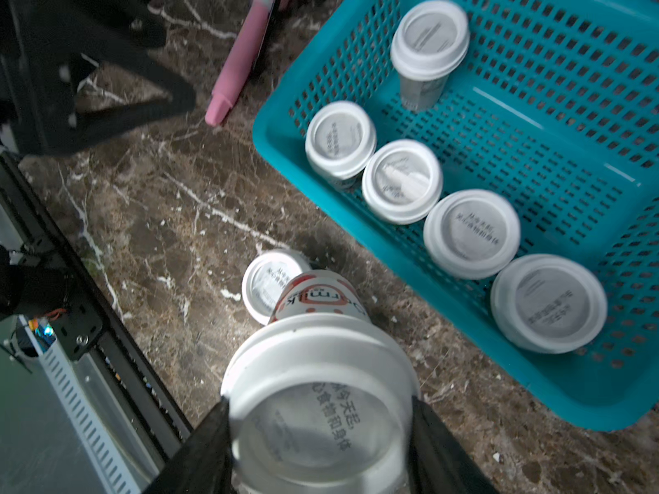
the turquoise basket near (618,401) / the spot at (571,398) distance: 0.9 inches.
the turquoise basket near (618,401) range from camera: 6.9 inches.
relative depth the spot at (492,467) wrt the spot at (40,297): -3.1 inches.
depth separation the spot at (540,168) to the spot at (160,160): 3.9 inches.
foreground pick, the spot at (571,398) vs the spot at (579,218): The spot at (571,398).
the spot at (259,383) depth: 2.9 inches.
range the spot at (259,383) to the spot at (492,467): 12.1 inches.
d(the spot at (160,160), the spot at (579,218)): 20.8 inches.
